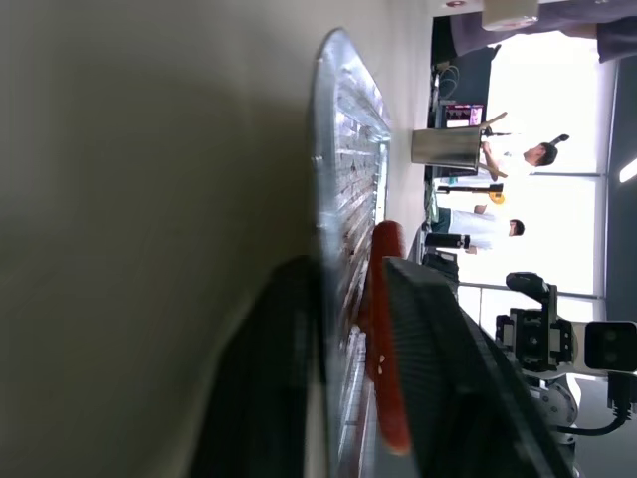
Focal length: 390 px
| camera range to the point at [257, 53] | 3.8 inches |
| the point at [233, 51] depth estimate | 3.5 inches |
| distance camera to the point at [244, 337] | 2.6 inches |
